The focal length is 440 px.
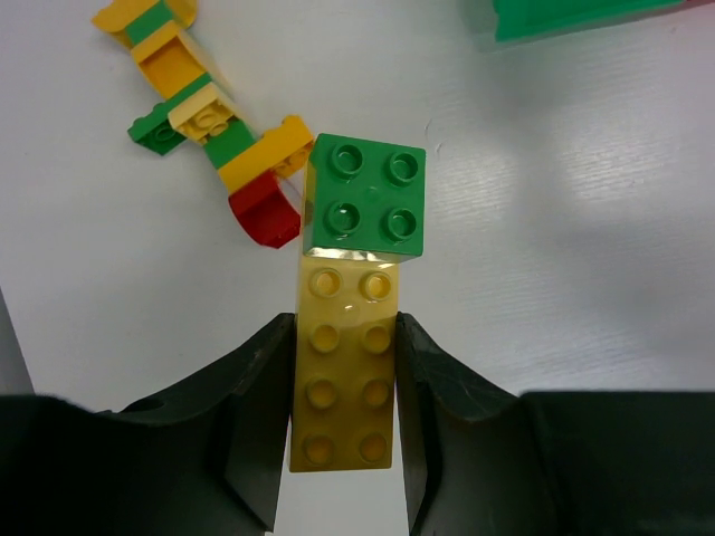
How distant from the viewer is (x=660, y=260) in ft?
1.060

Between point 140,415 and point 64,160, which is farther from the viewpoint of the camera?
point 64,160

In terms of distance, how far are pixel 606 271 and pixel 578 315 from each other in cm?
3.8

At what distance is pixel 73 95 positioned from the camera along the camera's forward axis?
1.037 ft

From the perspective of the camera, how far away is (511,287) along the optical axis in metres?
0.329

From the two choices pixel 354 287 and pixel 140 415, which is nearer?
pixel 140 415

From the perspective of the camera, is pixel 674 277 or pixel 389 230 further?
pixel 674 277

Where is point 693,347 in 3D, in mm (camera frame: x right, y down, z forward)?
(257, 57, 333)

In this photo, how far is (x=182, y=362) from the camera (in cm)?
34.5

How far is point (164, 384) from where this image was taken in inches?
13.73

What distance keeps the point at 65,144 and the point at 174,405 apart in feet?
1.099

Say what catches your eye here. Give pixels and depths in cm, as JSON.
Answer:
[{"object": "red lego", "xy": [265, 214], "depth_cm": 25.9}, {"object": "green square lego", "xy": [368, 195], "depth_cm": 12.1}, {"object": "long yellow lego", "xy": [341, 391], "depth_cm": 13.1}]

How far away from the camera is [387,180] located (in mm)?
123

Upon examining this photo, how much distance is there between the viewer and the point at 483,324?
334mm

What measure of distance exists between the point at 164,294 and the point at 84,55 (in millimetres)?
182

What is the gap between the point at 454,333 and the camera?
13.22 inches

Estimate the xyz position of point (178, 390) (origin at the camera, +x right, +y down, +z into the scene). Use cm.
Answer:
(-3.5, 2.2, 8.3)

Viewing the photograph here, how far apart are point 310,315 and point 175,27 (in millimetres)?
218
